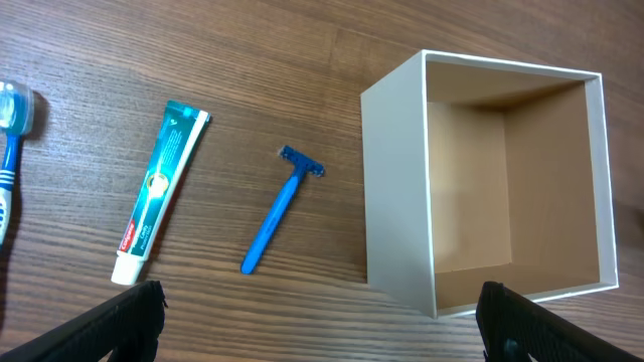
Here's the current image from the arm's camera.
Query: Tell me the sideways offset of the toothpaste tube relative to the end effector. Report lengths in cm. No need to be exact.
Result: About 11 cm left, I think.
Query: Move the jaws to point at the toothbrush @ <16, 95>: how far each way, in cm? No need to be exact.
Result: You'd go 20 cm left and 3 cm up.
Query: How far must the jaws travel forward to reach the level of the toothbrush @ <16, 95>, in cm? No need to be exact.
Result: Close to 15 cm.
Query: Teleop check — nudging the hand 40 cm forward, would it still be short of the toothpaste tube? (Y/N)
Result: N.
